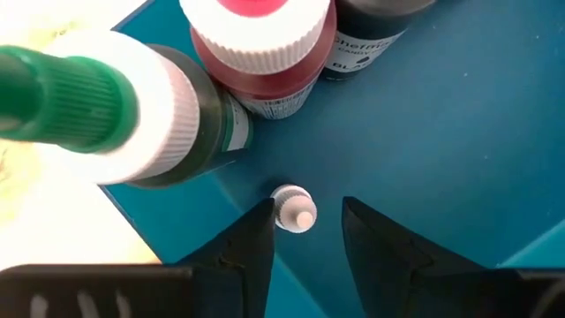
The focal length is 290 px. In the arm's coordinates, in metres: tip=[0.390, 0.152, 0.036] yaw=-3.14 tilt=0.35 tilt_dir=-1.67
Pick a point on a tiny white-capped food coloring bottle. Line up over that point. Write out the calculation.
Tiny white-capped food coloring bottle: at (293, 212)
Where the gripper would land: (309, 209)
Error right in the picture ≈ -0.006 m
Error up in the picture ≈ -0.001 m
Picture right, in the arm's axes = (cos(yaw), sin(yaw)) = (cos(-3.14), sin(-3.14)) = (-1.000, -0.002)
Picture up, in the arm's axes = (-sin(yaw), cos(yaw)) = (0.002, -1.000)
Move = error right * picture right + error up * picture up = -0.006 * (-1.000, -0.002) + (-0.001) * (0.002, -1.000) = (0.006, 0.001) m
Target = tip + move = (0.390, 0.152) + (0.006, 0.001) = (0.396, 0.153) m
Distance to move = sqrt(0.006^2 + 0.001^2) = 0.006 m
Lined up before the move (within 0.02 m)? 0.006 < 0.02, so yes
